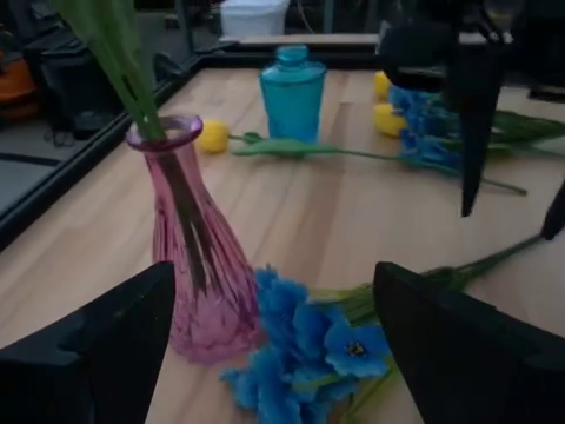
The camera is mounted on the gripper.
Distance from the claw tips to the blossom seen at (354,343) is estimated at 4.0 inches.
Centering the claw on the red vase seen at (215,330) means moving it 1.1 inches left and 3.3 inches down.
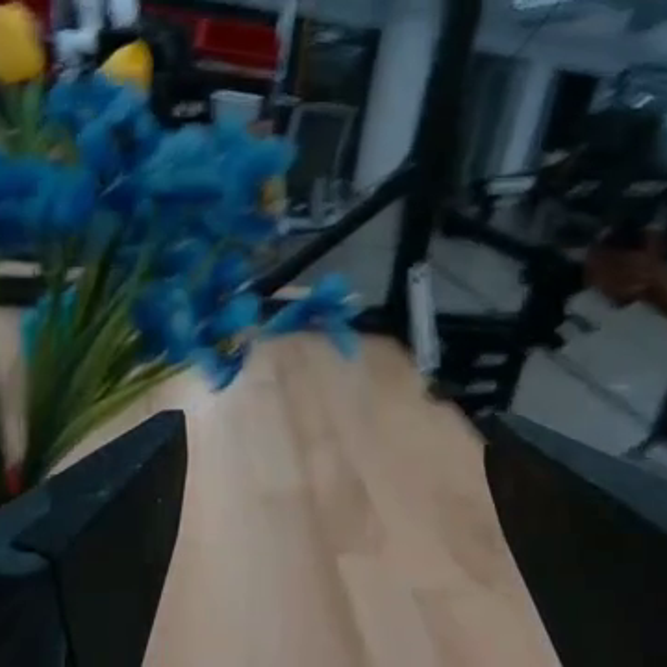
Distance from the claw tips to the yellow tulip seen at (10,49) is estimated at 15.8 inches.
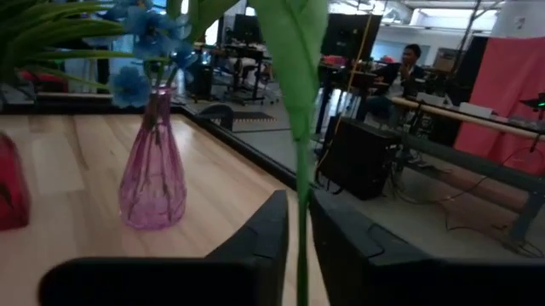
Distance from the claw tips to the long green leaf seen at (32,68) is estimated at 9.4 inches.
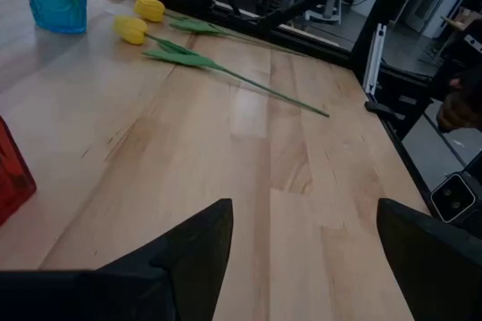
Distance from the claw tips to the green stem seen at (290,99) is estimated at 13.4 inches.
